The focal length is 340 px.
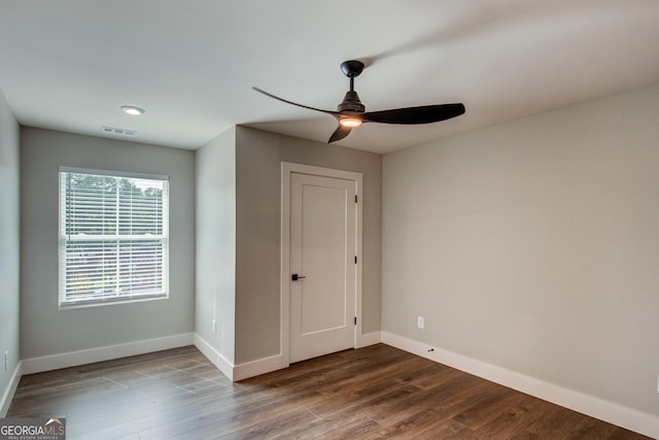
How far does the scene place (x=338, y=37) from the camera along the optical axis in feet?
6.08

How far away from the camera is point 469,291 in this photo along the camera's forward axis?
3547mm

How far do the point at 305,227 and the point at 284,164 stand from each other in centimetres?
73

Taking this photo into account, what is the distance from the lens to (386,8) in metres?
1.62

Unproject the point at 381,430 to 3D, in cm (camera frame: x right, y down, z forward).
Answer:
(38, 152, 249)

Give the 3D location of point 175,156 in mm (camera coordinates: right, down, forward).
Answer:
(-1933, -802, 4324)

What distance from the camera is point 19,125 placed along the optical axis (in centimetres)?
337

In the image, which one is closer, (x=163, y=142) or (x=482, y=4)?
(x=482, y=4)

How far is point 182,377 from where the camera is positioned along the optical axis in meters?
3.36

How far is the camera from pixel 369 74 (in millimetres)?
2295

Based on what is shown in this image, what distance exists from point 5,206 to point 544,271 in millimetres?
4480

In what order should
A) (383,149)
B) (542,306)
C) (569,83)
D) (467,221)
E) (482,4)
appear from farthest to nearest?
1. (383,149)
2. (467,221)
3. (542,306)
4. (569,83)
5. (482,4)

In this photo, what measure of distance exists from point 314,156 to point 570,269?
267 centimetres

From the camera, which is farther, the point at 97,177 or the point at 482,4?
the point at 97,177

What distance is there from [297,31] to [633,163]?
2.56 meters

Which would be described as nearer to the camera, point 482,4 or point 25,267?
point 482,4

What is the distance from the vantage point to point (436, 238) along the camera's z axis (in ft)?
12.8

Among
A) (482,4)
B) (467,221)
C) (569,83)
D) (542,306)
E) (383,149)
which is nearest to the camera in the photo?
(482,4)

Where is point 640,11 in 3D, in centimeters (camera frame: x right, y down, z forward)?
(148, -99, 163)

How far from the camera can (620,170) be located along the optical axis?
2.57 m

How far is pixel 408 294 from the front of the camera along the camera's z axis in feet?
13.8

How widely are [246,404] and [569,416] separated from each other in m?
2.54

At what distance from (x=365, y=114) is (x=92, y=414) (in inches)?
119
